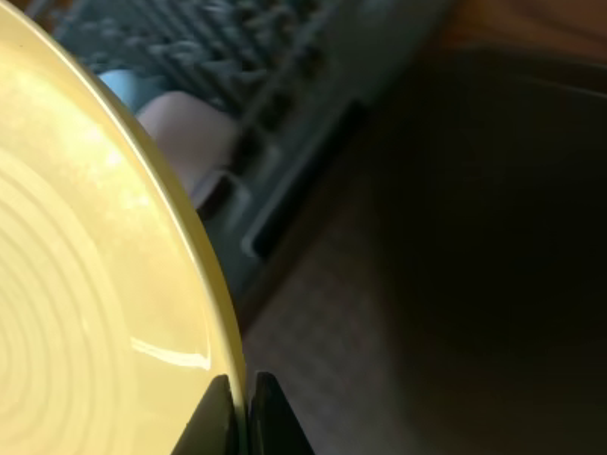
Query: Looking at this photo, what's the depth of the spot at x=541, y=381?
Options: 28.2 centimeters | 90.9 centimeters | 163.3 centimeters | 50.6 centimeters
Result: 28.2 centimeters
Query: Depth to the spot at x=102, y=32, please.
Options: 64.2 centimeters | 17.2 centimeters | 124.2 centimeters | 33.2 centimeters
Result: 64.2 centimeters
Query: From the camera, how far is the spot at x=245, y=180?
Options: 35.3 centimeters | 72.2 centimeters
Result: 35.3 centimeters
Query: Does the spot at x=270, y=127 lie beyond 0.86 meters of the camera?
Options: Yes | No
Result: No
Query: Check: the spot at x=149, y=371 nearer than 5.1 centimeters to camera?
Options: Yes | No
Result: No
